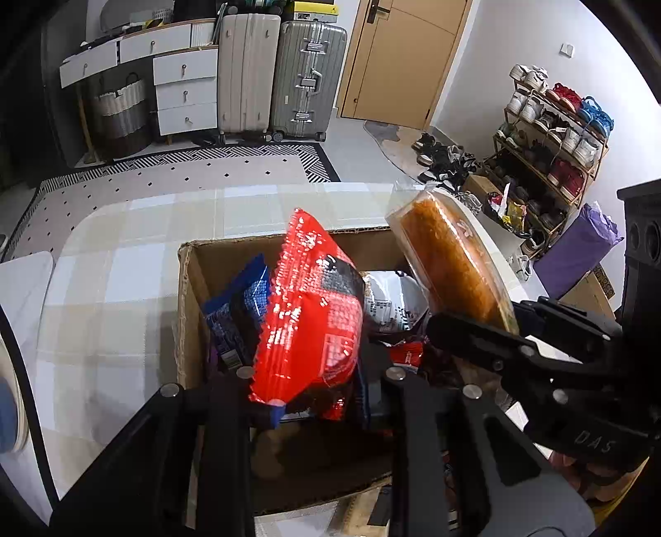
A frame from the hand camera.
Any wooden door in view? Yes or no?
yes
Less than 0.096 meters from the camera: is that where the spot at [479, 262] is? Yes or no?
no
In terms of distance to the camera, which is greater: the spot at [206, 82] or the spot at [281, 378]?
spot at [206, 82]
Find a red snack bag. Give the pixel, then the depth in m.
[310, 314], 0.09 meters
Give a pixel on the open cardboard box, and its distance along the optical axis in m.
[188, 289], 0.16 meters
